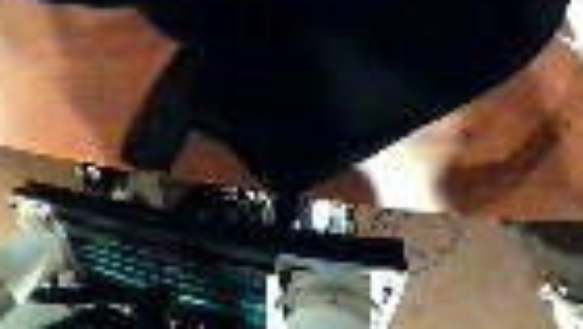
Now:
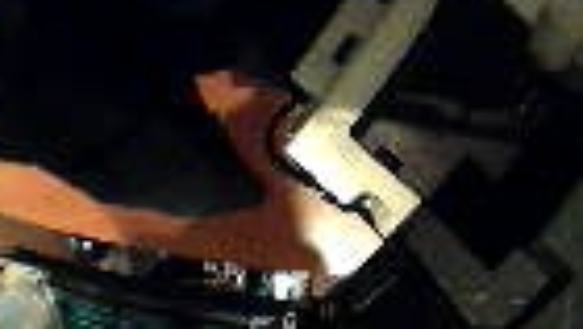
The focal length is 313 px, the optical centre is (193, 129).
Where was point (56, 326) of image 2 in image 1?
[69, 263]
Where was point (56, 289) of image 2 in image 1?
[66, 223]
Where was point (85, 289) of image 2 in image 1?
[94, 222]
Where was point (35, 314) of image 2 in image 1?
[46, 251]
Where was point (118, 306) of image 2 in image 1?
[130, 239]
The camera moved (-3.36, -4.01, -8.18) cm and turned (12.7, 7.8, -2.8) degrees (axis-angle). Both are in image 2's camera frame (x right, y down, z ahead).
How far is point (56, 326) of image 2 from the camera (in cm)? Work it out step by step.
Match in image 1: (69, 263)
Lens distortion: too large to triangulate
Depth ≈ 48.1 cm
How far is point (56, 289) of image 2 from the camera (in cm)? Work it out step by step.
Match in image 1: (66, 223)
Lens distortion: too large to triangulate
Depth ≈ 46.5 cm
